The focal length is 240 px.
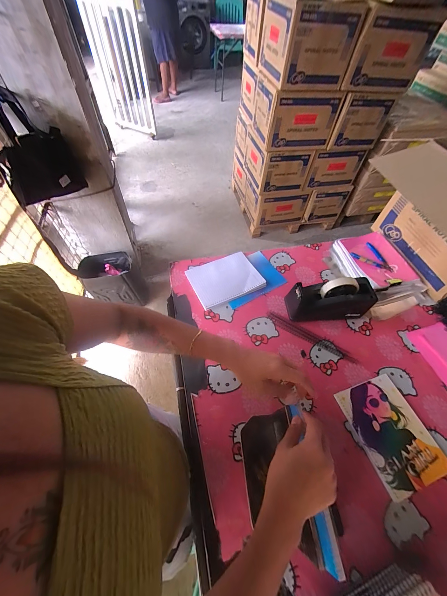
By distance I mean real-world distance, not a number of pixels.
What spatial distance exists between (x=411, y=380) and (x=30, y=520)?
0.72 meters

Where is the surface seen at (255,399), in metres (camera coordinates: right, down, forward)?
(0.071, 0.224, 0.531)

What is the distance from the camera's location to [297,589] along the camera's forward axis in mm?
381

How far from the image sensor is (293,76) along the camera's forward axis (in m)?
1.27

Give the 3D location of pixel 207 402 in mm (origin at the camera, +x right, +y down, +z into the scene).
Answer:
(-35, 227, 522)

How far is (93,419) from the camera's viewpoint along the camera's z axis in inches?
8.05

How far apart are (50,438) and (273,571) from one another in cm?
27.3

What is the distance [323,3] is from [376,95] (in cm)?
60.6

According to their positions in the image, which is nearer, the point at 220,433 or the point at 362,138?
the point at 220,433

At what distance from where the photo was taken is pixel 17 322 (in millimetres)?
195

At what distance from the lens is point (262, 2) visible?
4.826 ft

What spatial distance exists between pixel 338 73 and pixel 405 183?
1.09 meters

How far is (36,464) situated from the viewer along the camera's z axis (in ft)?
0.52

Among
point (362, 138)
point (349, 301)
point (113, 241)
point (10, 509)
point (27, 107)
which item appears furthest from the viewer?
point (362, 138)

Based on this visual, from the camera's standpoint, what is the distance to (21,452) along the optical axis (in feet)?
0.51

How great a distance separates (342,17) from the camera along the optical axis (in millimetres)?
1145

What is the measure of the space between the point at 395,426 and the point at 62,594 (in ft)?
1.96

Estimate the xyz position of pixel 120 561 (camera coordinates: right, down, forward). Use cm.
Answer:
(-7.5, 19.0, 17.4)

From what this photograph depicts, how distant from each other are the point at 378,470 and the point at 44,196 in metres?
1.41

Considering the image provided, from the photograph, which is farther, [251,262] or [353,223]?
[353,223]

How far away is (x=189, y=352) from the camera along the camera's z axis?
1.370 ft

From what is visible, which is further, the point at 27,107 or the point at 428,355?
the point at 27,107

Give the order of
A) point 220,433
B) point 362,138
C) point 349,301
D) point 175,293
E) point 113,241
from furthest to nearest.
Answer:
point 362,138
point 113,241
point 175,293
point 349,301
point 220,433
